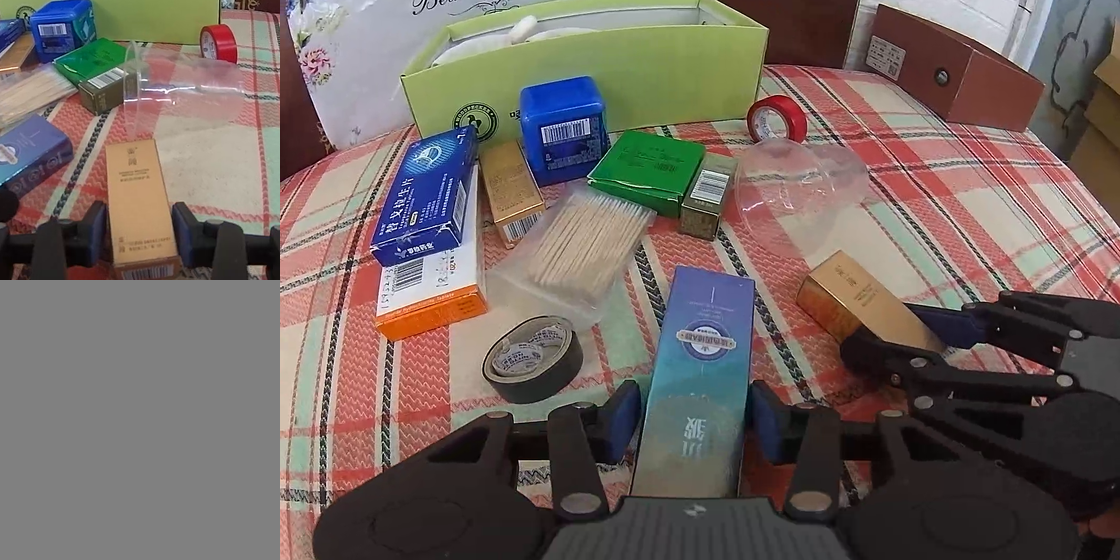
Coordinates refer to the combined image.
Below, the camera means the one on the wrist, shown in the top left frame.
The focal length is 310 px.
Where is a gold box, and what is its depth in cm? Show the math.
Position in the image: (139, 192)
Edge pixels: (109, 215), (169, 206)
Size in pixels = √((169 - 109)² + (215 - 206)²) = 61 px
True size ≈ 2.7 cm
Distance = focal length × true size / size in pixels = 310 × 2.7 / 61 = 13.7 cm
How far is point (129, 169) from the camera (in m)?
0.15
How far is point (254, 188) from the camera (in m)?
0.18
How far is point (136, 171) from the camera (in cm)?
15.1
